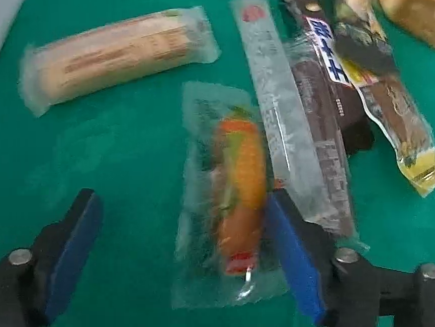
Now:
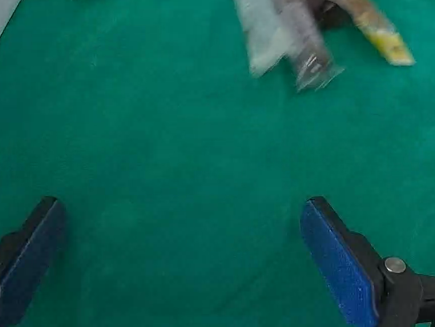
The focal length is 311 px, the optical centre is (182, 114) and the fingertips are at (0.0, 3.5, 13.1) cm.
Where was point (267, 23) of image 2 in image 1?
[301, 177]
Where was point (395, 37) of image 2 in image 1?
[431, 153]
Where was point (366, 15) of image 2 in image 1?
[409, 139]
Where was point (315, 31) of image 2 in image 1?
[350, 187]
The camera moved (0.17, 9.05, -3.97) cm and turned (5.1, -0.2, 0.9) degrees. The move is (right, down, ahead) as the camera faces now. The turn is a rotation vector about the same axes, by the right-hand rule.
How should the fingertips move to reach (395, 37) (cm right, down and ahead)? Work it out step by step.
In image 1: (431, 153)
Lens distortion: too large to triangulate
Depth by eye ≈ 18.6 cm
Right of the camera ≈ 15.7 cm
Down from the camera ≈ -5.7 cm
From the fingertips = (right, down, depth) - fingertips = (15.7, -5.7, 18.6) - (0.0, 3.5, 13.1) = (15.7, -9.2, 5.5) cm
Would closing now pinch that exact spot? no
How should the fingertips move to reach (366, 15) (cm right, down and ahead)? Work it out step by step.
In image 1: (409, 139)
Lens distortion: too large to triangulate
Depth by eye ≈ 17.8 cm
Right of the camera ≈ 12.6 cm
Down from the camera ≈ -6.7 cm
From the fingertips = (right, down, depth) - fingertips = (12.6, -6.7, 17.8) - (0.0, 3.5, 13.1) = (12.6, -10.2, 4.7) cm
Would closing now pinch that exact spot? no
